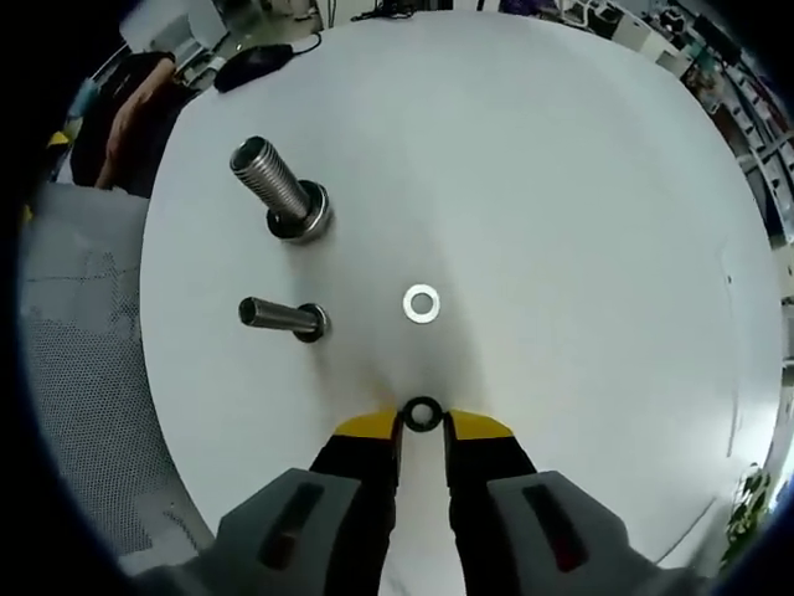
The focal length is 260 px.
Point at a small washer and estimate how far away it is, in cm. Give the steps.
Location: (417, 291)
Opposite edges: (421, 284), (421, 323)
Size in the image = 323 - 284 = 39 px
Real size ≈ 1.9 cm
Distance from the camera = focal length × real size / size in the image = 260 × 1.9 / 39 = 12.7 cm
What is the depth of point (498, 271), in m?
0.134
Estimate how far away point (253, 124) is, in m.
0.161
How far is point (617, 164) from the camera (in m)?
0.145
